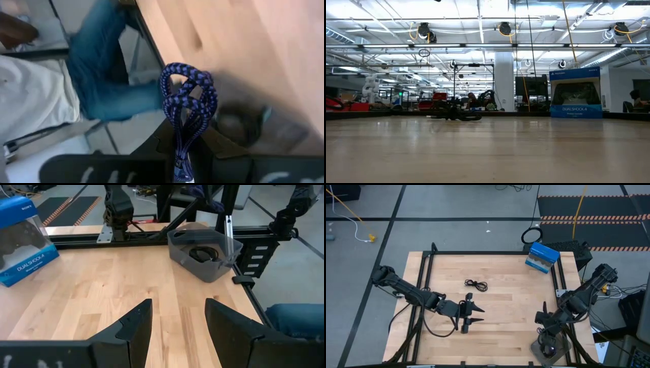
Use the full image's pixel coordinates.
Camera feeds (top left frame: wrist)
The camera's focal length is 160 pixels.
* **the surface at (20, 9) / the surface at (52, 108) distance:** 251.3 cm.
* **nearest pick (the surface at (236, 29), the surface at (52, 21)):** The surface at (236, 29).
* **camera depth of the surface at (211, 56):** 29.4 cm.
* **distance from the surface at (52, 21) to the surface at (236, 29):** 247.5 cm.
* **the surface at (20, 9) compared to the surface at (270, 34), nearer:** The surface at (270, 34).
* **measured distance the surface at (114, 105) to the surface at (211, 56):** 54.8 cm.
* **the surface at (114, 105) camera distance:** 73.5 cm.
